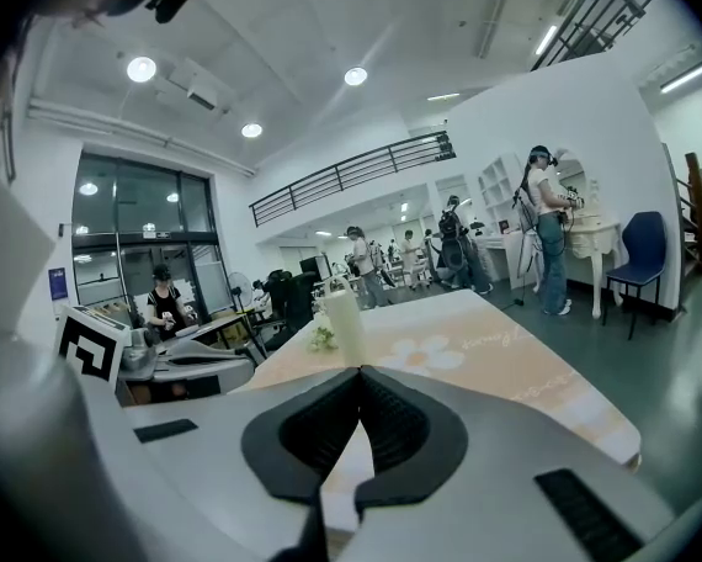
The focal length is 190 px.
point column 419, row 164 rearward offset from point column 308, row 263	0.7 m
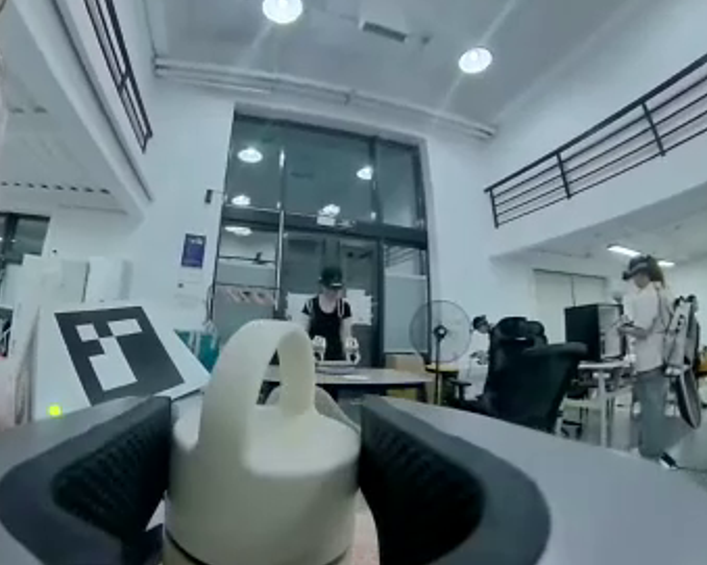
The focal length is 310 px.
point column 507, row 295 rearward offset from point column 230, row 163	1.5 m
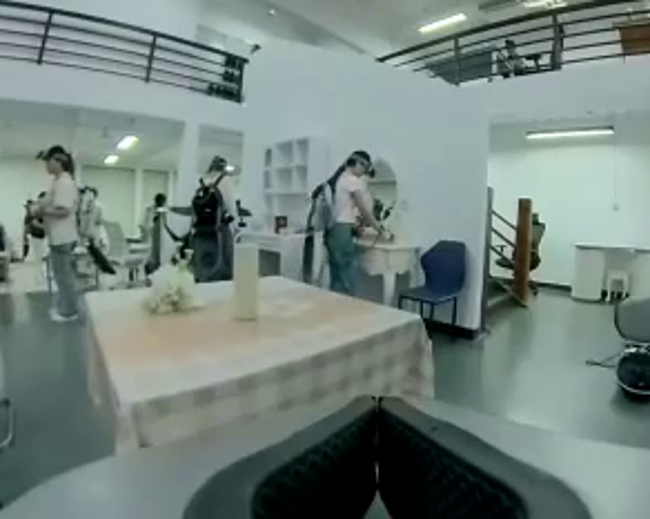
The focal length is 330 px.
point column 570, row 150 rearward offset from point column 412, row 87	1.2 m
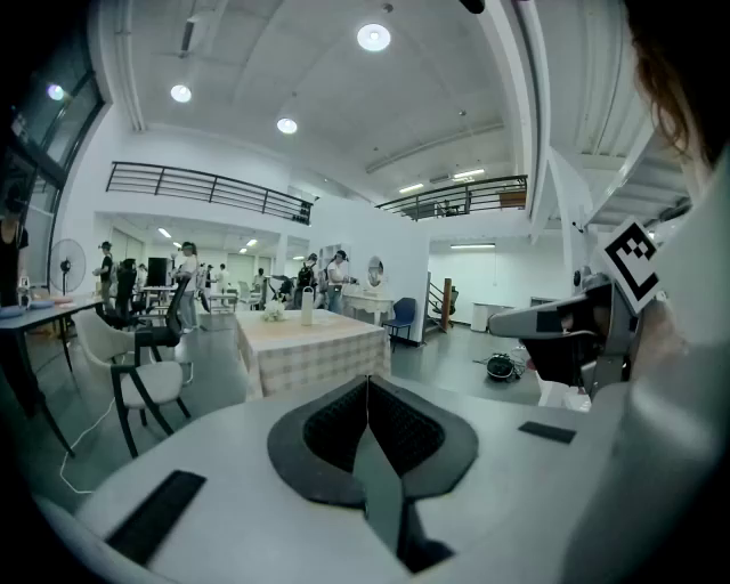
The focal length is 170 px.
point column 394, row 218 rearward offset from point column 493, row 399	1.9 m
